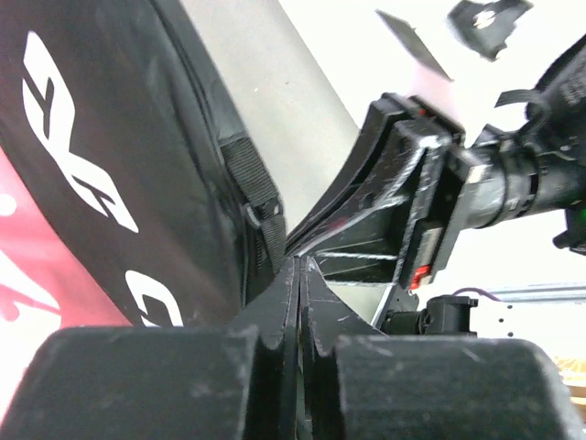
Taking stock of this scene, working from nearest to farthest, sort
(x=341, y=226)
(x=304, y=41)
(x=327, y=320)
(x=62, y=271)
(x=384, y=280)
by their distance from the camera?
(x=327, y=320)
(x=341, y=226)
(x=384, y=280)
(x=62, y=271)
(x=304, y=41)

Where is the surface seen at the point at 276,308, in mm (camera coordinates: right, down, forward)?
(-5, 23, 92)

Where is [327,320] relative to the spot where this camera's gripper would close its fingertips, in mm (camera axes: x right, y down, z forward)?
(6, 4, -65)

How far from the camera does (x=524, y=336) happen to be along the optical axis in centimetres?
42.8

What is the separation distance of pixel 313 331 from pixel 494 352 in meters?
0.047

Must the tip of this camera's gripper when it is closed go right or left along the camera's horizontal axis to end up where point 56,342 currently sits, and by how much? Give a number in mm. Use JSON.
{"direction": "left", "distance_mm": 24}

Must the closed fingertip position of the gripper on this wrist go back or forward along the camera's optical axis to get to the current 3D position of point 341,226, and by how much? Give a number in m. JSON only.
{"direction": "forward", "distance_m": 0.045}

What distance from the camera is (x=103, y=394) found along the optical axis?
0.031m

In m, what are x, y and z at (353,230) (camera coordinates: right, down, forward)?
(0.032, 0.006, 0.204)

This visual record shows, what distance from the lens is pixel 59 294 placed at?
0.944ft

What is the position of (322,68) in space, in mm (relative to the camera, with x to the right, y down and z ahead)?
(44, -267, 626)

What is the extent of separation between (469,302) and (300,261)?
1.393ft

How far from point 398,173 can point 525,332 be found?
0.377 m

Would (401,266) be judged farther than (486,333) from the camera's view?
No

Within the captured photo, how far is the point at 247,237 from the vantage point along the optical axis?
0.184 m

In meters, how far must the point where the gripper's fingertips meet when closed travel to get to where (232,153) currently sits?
0.065

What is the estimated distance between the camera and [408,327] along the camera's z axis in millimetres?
543

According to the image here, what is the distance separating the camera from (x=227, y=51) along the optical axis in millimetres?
487

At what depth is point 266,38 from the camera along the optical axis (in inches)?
21.50

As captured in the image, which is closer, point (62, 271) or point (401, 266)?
point (401, 266)

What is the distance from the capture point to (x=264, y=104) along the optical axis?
1.681 ft

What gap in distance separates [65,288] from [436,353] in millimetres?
333

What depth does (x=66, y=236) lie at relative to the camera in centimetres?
29.3

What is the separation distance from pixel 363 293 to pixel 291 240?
38.8 cm

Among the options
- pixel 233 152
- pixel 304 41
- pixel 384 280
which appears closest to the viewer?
pixel 233 152

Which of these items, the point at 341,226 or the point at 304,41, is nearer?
the point at 341,226

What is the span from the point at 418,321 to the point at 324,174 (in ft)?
0.870
